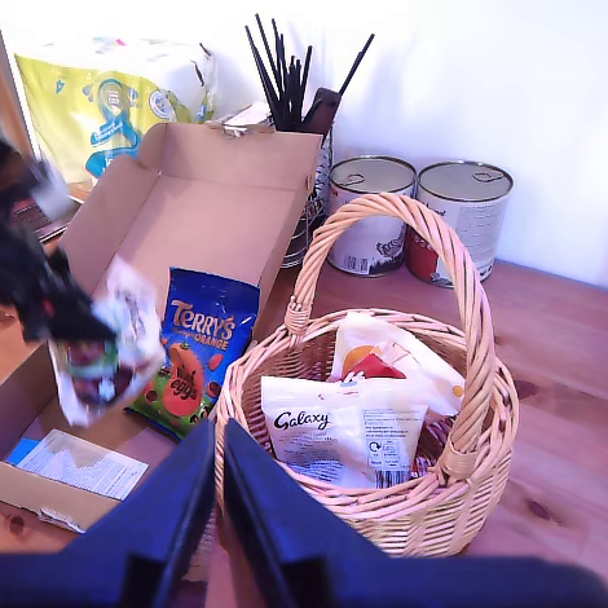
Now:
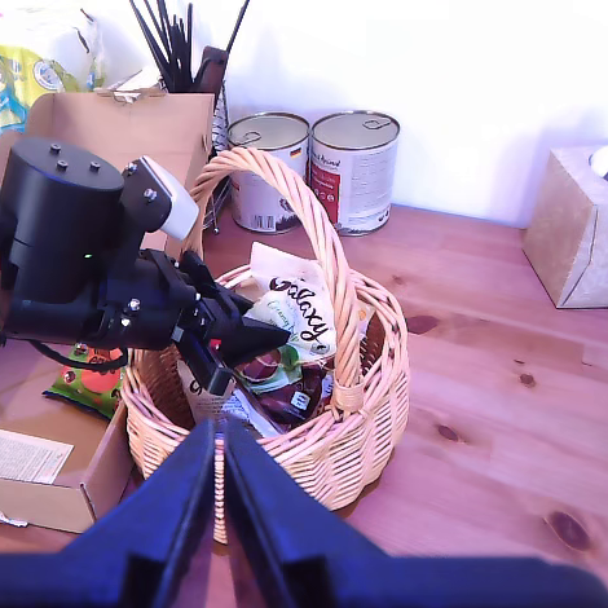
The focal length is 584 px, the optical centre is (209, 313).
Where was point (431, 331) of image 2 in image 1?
[528, 399]
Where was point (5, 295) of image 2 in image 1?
moved
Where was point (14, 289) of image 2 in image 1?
moved
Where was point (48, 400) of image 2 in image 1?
[128, 416]
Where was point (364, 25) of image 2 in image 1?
[485, 77]
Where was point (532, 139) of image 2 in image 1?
out of view
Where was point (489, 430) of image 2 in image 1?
[585, 513]
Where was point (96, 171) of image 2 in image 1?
moved
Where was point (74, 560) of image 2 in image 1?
on the gripper
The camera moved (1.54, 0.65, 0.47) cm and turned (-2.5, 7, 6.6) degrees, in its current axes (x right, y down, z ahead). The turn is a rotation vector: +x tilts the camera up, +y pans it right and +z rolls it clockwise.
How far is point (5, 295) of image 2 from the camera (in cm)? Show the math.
Match in image 1: it moved, so can't triangulate
Depth ≈ 32.3 cm
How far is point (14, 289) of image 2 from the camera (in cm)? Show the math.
Match in image 1: it moved, so can't triangulate
Depth ≈ 31.7 cm
